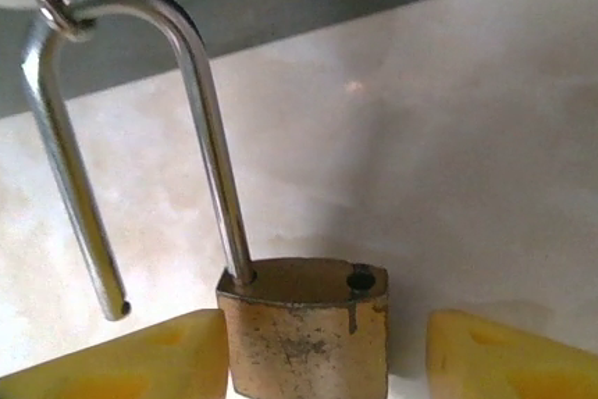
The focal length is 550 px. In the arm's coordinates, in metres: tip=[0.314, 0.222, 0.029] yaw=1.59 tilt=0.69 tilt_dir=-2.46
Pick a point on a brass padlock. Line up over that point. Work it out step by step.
Brass padlock: pixel (306, 326)
Where the gripper would land: (328, 337)
Offset right in the picture ~ -0.003 m
Offset up in the picture ~ 0.002 m
Picture right, in the arm's axes = (cos(yaw), sin(yaw)) = (cos(1.59), sin(1.59)) = (-0.019, 1.000)
Picture up, in the arm's axes = (-sin(yaw), cos(yaw)) = (-1.000, -0.019)
Move = offset right * picture right + offset up * picture up = -0.003 * (-0.019, 1.000) + 0.002 * (-1.000, -0.019) = (-0.002, -0.003) m
Target = tip + move = (0.314, 0.222) + (-0.002, -0.003) = (0.312, 0.219) m
Length of the move = sqrt((-0.002)**2 + (-0.003)**2) = 0.004 m
Lined up to begin with (within 0.02 m)? 0.004 < 0.02, so yes
